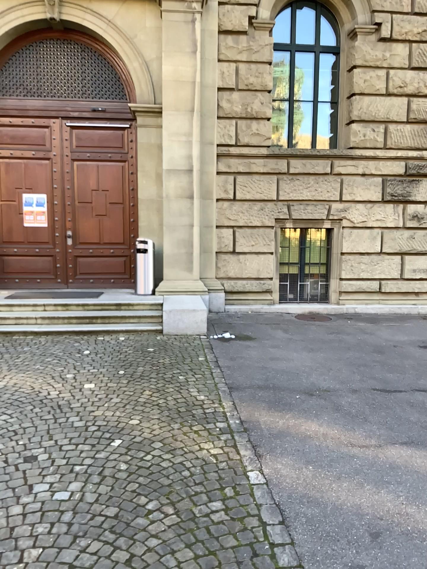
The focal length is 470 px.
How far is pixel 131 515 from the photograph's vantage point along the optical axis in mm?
2748

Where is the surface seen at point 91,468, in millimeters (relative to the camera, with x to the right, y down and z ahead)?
(-835, 1313, 3256)

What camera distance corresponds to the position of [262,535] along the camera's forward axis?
2.58m

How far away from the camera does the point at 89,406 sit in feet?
14.2

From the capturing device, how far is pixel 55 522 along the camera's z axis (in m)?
2.70

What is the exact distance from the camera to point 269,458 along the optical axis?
11.2 feet

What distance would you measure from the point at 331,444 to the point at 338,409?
2.48 feet

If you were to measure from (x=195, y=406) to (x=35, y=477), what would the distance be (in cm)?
162

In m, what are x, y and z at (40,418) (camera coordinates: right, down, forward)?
(-1.48, 1.20, 4.07)

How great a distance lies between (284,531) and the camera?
2.62 meters

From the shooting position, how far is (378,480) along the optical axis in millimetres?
3137

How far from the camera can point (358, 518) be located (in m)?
2.74

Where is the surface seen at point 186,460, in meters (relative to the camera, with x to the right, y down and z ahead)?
(-0.19, 1.31, 3.40)

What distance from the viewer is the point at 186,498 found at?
293 cm

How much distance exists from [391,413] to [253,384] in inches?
54.6
